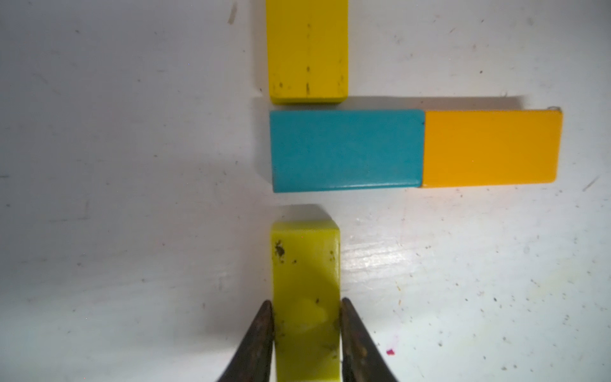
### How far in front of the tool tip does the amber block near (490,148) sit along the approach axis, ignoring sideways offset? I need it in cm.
2.1cm.

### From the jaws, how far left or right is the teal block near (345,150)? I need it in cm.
Right: 1.6cm.

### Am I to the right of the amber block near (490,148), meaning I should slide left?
No.

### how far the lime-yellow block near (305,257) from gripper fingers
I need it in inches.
1.1in.

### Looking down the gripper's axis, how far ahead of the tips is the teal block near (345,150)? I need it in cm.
1.7cm.

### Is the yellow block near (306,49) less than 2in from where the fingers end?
No.

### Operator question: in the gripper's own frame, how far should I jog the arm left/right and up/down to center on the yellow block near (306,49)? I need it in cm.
Right: 0.1cm, then up: 9.5cm.

